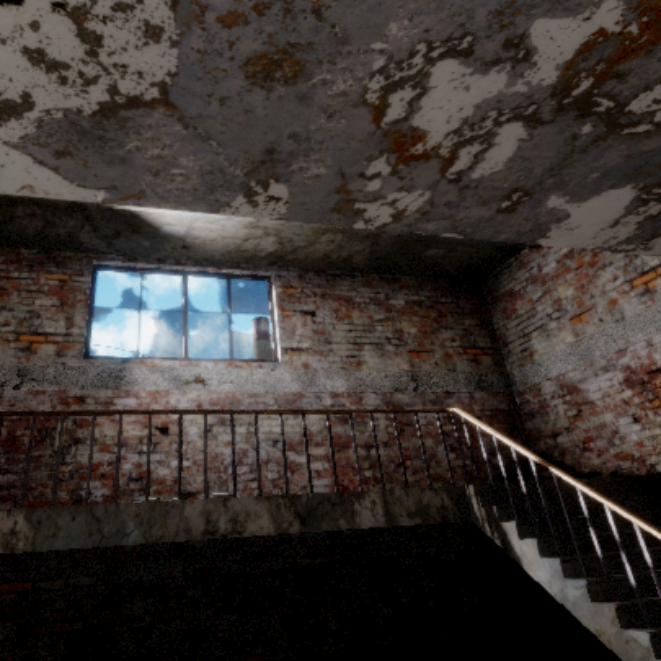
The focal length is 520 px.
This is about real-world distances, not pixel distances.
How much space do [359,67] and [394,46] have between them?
0.17 metres

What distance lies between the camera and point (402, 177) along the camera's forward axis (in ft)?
9.87

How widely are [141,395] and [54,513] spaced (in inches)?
88.4

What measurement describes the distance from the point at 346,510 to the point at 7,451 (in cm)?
375

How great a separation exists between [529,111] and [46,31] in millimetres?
2267

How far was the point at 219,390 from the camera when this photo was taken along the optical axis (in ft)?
22.4

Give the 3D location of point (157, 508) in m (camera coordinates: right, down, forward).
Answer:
(-1.52, 1.51, 4.60)

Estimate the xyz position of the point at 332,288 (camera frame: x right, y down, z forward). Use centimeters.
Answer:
(-1, -68, 809)

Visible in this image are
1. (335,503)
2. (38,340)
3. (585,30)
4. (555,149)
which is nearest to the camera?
(585,30)

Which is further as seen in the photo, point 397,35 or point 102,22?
point 397,35

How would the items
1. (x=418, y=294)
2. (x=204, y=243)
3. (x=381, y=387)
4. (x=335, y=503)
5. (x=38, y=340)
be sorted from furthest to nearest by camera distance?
(x=418, y=294) → (x=381, y=387) → (x=204, y=243) → (x=38, y=340) → (x=335, y=503)

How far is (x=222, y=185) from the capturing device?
2.83 meters

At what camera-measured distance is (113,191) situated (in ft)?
8.98

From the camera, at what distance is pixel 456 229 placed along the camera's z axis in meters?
3.67

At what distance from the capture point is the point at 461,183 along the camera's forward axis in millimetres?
3158

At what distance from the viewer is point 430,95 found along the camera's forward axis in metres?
2.43

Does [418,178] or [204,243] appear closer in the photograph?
[418,178]

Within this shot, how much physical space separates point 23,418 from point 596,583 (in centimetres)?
570

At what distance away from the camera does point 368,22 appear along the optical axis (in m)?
1.99

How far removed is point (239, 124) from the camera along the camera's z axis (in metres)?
2.41

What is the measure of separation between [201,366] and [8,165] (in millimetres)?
4615

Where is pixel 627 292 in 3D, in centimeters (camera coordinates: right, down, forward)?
(355, -51, 688)

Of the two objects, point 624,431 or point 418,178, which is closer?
point 418,178
